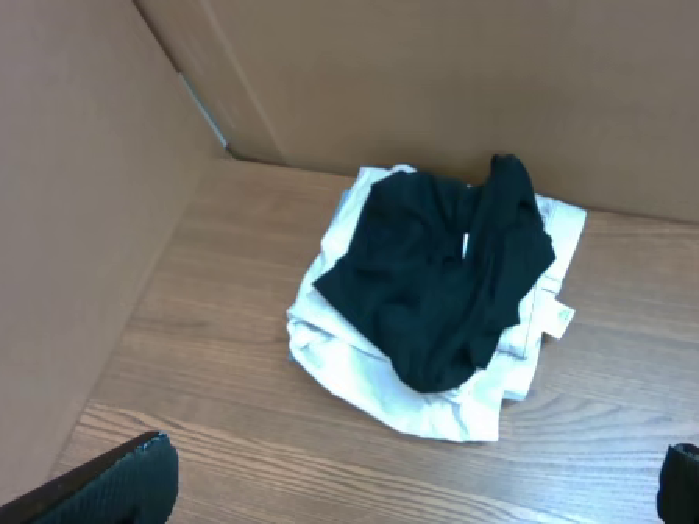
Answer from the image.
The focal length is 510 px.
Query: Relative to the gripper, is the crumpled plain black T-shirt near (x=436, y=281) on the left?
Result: no
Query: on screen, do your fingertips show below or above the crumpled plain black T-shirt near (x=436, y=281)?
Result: below
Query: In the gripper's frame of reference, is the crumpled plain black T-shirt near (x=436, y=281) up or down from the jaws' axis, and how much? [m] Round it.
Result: 0.15 m down
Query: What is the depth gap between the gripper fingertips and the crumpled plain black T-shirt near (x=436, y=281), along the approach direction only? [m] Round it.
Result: 0.38 m
